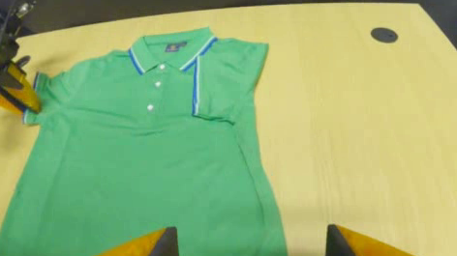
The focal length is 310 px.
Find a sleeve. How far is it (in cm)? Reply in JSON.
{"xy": [228, 65], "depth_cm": 51.3}
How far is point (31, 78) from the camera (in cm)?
57.4
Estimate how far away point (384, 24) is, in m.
0.57
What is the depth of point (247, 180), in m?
0.35
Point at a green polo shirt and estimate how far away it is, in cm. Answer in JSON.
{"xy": [143, 164], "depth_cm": 37.5}
